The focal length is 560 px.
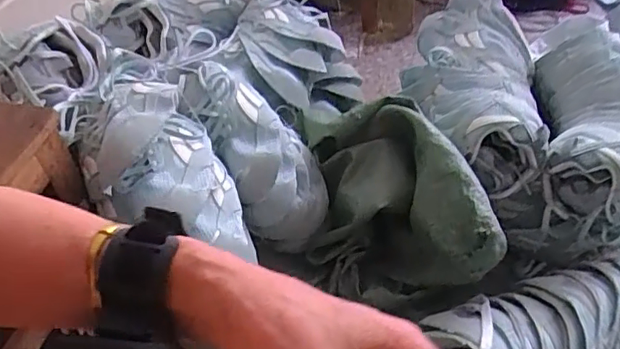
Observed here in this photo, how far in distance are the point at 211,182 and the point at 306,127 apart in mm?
298

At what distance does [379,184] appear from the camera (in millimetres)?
819

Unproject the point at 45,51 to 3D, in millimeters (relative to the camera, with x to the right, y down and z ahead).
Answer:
(-343, -160, 733)

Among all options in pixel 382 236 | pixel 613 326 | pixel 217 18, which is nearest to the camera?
pixel 613 326

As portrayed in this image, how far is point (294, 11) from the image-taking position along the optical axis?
3.669 ft

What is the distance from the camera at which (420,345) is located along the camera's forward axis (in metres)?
0.263

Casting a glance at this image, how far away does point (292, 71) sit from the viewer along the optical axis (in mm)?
975

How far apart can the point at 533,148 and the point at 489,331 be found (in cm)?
24.4

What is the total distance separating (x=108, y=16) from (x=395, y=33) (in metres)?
0.851

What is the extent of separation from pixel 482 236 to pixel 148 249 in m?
0.496

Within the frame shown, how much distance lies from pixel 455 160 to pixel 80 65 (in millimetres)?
514

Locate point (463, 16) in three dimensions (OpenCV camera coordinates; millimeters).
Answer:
(270, -279, 996)

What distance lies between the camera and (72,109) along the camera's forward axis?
0.682m

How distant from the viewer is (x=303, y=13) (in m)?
1.148

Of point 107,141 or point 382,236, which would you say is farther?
point 382,236

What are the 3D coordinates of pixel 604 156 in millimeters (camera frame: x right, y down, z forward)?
(378, -24, 724)

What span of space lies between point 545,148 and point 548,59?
0.770ft

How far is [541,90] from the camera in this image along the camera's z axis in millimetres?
918

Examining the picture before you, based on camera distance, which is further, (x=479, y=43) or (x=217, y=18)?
(x=217, y=18)

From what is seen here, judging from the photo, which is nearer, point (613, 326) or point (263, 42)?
point (613, 326)

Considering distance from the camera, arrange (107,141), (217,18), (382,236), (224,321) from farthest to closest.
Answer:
(217,18) > (382,236) > (107,141) > (224,321)

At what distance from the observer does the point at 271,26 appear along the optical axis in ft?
3.453

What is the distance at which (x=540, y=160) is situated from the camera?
762mm
